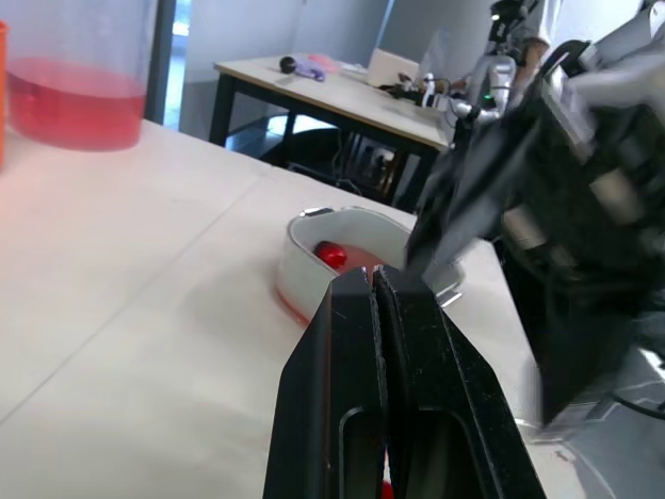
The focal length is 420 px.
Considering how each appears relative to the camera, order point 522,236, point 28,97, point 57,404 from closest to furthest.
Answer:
point 522,236 < point 57,404 < point 28,97

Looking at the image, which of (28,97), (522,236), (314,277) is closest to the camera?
(522,236)

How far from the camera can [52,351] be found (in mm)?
282

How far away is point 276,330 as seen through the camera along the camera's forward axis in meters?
0.364

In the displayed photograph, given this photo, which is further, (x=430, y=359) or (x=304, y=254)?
(x=304, y=254)

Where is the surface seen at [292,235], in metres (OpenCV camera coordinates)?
(-0.034, -0.012, 0.361)

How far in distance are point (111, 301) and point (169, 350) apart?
0.071 metres

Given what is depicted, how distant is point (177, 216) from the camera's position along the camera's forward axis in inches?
18.78

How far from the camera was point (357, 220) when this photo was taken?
46.7cm

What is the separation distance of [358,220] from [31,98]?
0.430 m

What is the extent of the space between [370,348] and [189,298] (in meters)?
0.331

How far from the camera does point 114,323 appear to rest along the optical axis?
31.9 centimetres

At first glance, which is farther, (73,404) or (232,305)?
(232,305)

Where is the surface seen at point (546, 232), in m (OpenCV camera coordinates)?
(0.074, -0.006, 0.145)

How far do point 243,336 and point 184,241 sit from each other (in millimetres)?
146

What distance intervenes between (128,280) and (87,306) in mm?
44

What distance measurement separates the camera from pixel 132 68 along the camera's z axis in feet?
1.824

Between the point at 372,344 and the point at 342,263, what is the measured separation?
36.6 centimetres

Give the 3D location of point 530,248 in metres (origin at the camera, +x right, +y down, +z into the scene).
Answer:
(0.071, 0.000, 0.150)

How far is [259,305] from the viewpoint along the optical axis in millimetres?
385

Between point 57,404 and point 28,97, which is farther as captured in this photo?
point 28,97

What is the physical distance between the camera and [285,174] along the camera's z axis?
699 millimetres

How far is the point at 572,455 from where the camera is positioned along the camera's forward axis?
339mm
